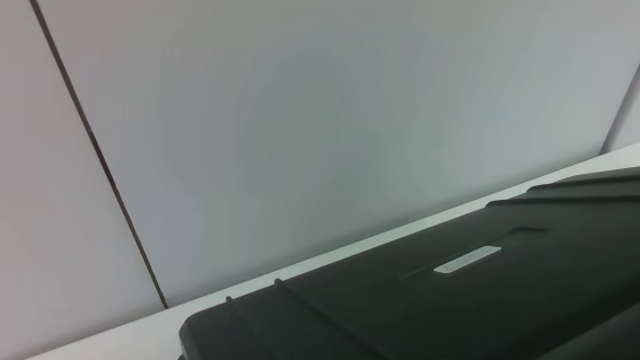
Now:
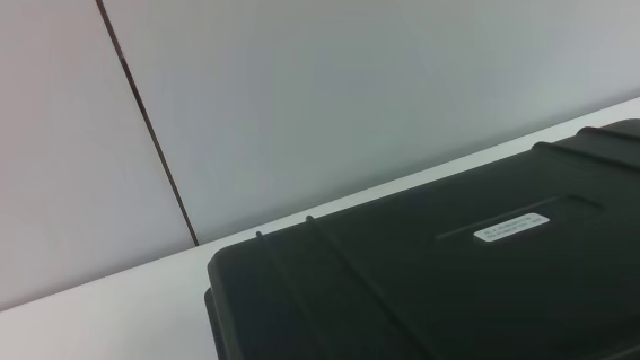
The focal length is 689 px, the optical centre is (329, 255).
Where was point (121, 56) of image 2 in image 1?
[91, 132]
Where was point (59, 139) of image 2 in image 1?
[28, 210]
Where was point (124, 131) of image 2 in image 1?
[94, 201]
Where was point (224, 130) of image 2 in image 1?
[192, 198]
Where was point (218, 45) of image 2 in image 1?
[186, 120]
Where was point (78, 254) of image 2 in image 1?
[46, 321]
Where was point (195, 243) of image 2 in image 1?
[165, 305]
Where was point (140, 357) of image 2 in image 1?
out of view
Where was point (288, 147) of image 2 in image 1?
[255, 212]
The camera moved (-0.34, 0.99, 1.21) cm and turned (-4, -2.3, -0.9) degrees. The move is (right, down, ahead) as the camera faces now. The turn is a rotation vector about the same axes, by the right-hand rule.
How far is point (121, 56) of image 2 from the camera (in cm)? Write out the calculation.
Same point in image 1: (91, 132)
Lens distortion: small
With the camera's turn undone = (91, 132) rotated by (4, 2.3, 0.9) degrees = (121, 80)
Disparity in y = 80 - 56 = 24 px
Pixels from centre = 80 - 255 = -175 px
Depth = (focal length * move down - pixels from centre * move ahead) / disparity = (689 * 0.99 - (-175) * 1.21) / 24 = (682.11 - (-211.75)) / 24 = 893.86 / 24 = 37.2 cm
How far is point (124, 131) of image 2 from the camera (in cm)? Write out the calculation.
Same point in image 1: (94, 201)
Lens distortion: small
With the camera's turn undone = (94, 201) rotated by (4, 2.3, 0.9) degrees = (124, 150)
Disparity in y = 150 - 131 = 19 px
Pixels from centre = 150 - 255 = -105 px
Depth = (focal length * move down - pixels from centre * move ahead) / disparity = (689 * 0.99 - (-105) * 1.21) / 19 = (682.11 - (-127.05)) / 19 = 809.16 / 19 = 42.6 cm
